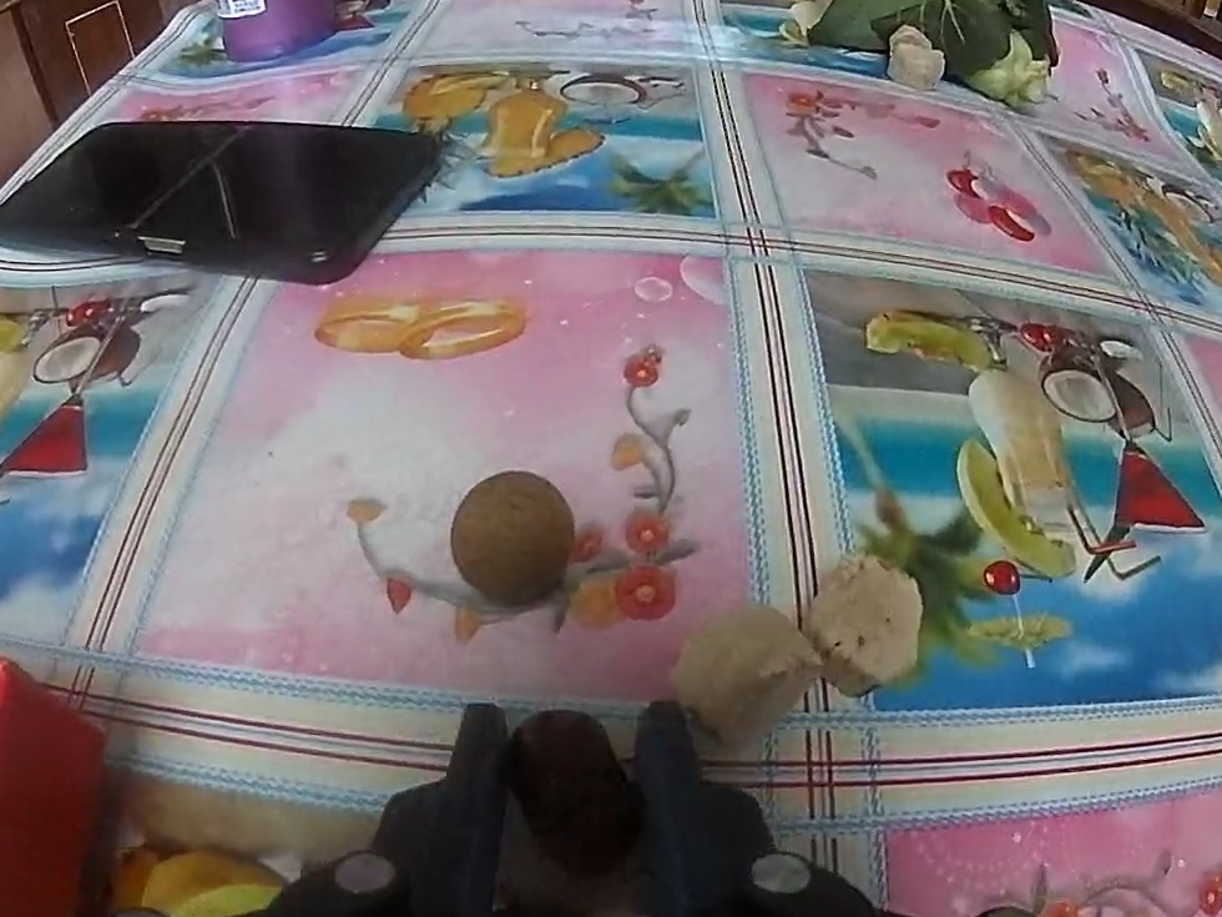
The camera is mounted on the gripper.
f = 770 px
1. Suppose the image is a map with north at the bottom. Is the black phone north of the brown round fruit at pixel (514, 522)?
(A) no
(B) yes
(A)
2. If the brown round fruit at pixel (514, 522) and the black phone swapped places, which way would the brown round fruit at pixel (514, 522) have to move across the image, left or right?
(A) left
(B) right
(A)
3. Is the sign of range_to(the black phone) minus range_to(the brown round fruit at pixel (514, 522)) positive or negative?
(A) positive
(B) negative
(A)
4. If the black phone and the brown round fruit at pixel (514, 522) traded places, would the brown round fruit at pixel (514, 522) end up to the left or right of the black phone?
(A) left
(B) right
(A)
